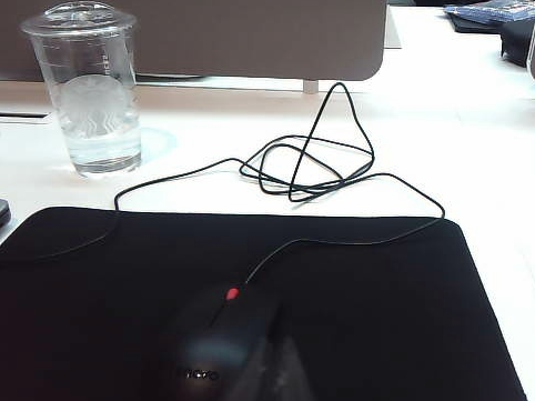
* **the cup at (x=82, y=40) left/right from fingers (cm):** 20.3 left
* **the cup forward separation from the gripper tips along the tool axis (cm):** 35.3
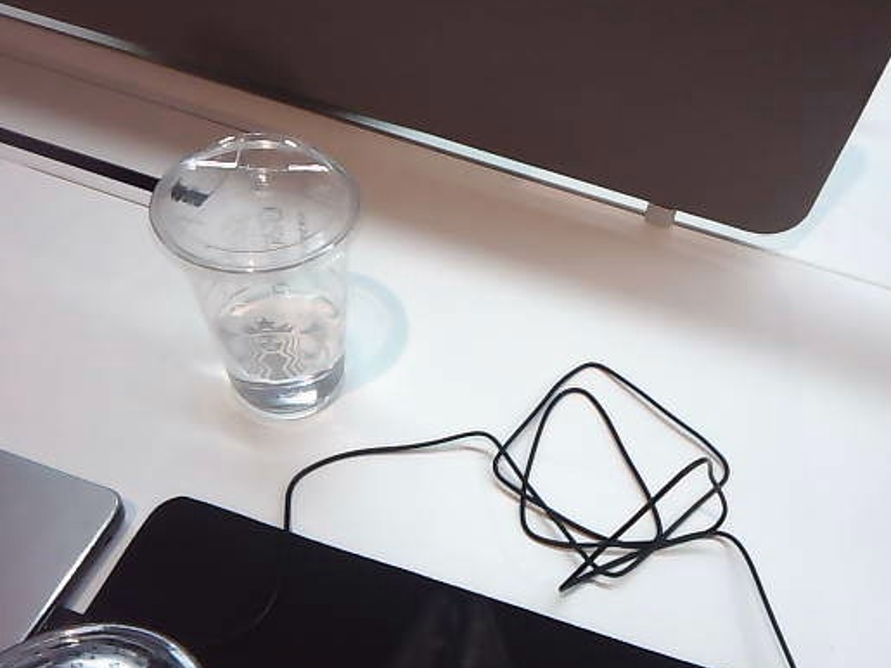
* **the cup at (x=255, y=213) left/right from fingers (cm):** 13.2 left
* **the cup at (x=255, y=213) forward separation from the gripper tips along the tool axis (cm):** 28.6
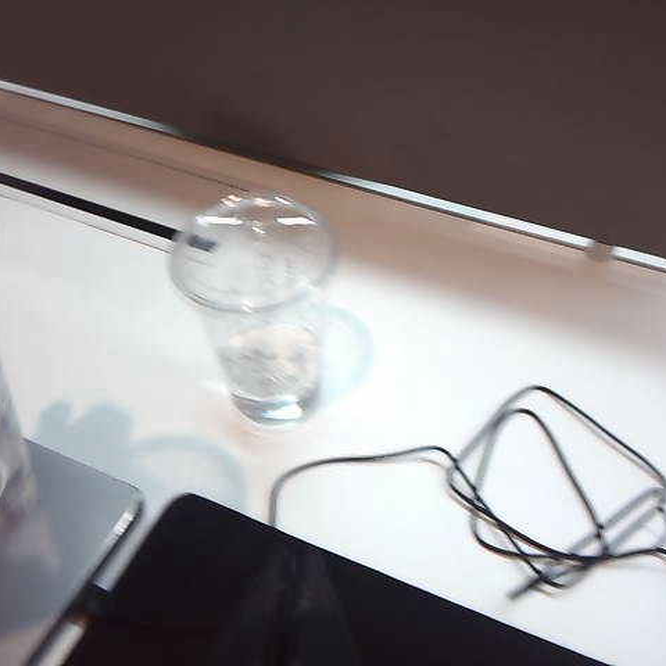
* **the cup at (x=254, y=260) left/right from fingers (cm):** 5.6 left
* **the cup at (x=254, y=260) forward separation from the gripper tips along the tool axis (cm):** 26.4
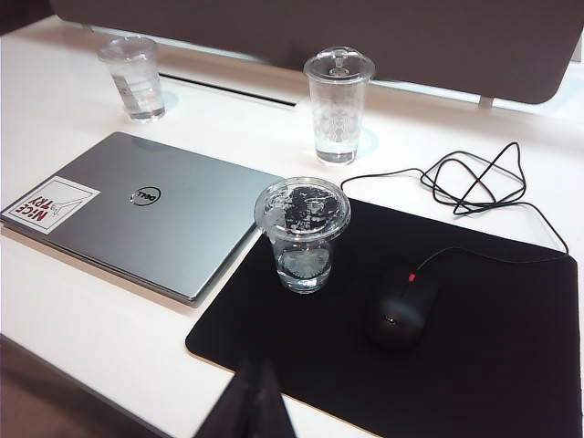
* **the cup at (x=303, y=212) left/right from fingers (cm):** 0.9 right
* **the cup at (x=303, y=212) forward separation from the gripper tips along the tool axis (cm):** 28.7
